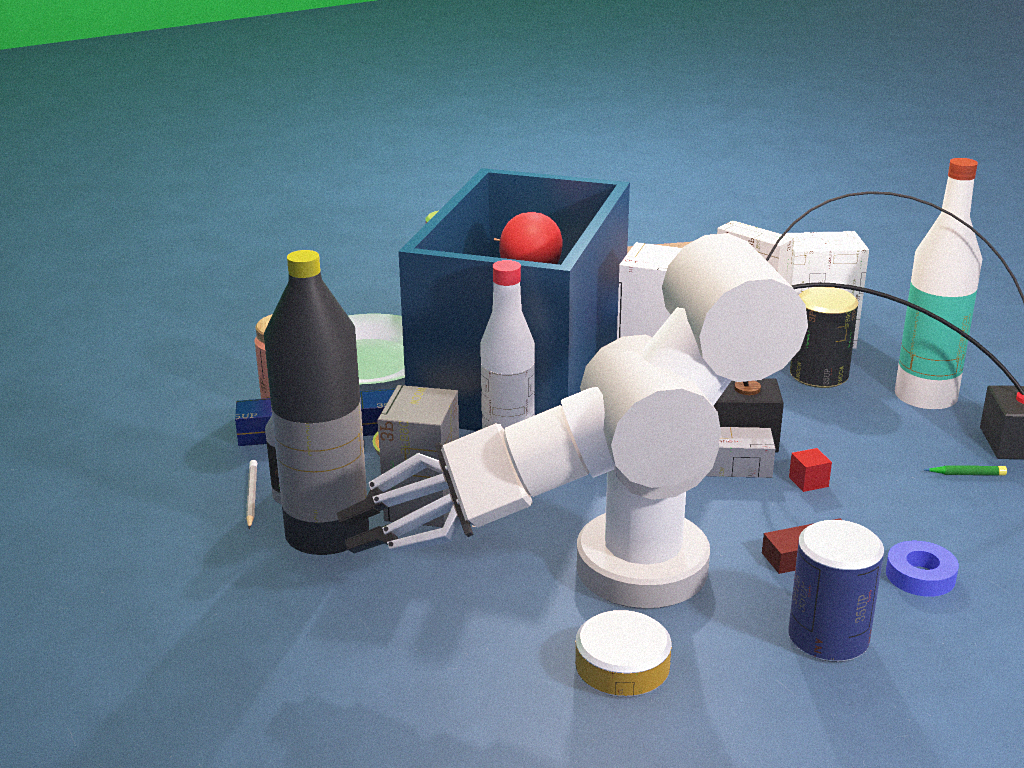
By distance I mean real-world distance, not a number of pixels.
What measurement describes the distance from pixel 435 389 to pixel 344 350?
163mm

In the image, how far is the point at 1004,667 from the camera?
1179mm

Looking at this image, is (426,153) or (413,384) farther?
(426,153)

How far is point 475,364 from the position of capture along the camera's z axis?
1516 millimetres

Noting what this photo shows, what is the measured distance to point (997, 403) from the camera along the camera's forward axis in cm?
149.3

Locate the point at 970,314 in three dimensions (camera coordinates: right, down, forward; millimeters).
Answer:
(543, -82, 1552)

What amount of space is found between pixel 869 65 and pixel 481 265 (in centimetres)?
189.7

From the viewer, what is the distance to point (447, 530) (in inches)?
46.67

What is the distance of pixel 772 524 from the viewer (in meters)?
1.382

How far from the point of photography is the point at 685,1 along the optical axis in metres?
3.655

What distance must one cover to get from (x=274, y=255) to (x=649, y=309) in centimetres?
74.2

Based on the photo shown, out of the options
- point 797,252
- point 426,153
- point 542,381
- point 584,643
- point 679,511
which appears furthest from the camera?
point 426,153

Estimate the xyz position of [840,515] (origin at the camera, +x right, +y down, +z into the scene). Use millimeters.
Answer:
(350, 140, 1396)

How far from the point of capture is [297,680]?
1170 mm

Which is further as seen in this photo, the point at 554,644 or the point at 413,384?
the point at 413,384

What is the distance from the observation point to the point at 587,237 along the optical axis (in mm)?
1511

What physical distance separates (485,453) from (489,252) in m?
0.622

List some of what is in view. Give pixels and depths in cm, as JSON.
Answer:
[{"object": "bottle", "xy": [943, 297], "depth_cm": 152.9}]
